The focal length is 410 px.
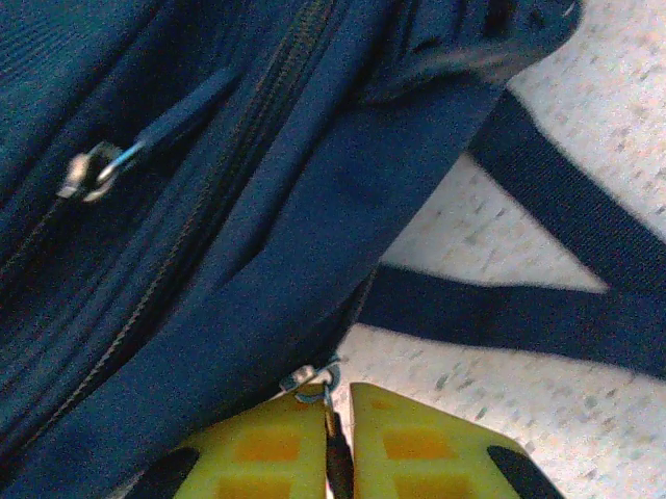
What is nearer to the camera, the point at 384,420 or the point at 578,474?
the point at 384,420

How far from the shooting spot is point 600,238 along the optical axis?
0.140 meters

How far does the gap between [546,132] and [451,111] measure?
0.091 m

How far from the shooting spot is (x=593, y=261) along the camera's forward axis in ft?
0.456

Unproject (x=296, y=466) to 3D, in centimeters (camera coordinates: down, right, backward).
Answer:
(3.1, -0.6, -5.9)

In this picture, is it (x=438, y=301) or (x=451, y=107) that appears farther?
(x=438, y=301)

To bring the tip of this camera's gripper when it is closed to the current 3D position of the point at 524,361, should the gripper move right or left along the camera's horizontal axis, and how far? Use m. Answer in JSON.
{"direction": "right", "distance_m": 0.064}

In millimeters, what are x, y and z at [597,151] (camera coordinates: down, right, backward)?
(-37, 95, -145)

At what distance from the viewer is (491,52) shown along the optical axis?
7.6 centimetres

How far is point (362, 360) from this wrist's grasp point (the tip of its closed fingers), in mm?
57

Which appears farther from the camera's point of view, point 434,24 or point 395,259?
point 395,259

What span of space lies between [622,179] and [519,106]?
0.145 ft

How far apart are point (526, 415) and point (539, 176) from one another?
8.4 centimetres

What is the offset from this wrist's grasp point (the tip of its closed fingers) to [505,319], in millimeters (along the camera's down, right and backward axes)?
(-12, 58, -48)

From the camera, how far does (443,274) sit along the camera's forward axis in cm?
14.8

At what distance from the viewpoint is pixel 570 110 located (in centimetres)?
14.9

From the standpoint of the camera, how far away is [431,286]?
148 mm

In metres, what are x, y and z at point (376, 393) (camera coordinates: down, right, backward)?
(0.029, 0.009, -0.083)

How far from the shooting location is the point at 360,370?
14.9 cm

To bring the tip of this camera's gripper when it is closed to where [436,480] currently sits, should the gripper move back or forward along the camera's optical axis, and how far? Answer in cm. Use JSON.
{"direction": "back", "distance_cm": 3.5}

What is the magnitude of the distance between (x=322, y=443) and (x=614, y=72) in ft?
0.545

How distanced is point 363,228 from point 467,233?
0.287ft

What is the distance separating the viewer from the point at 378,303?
151mm

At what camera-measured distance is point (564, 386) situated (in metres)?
0.135

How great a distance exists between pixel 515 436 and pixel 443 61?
0.394 feet
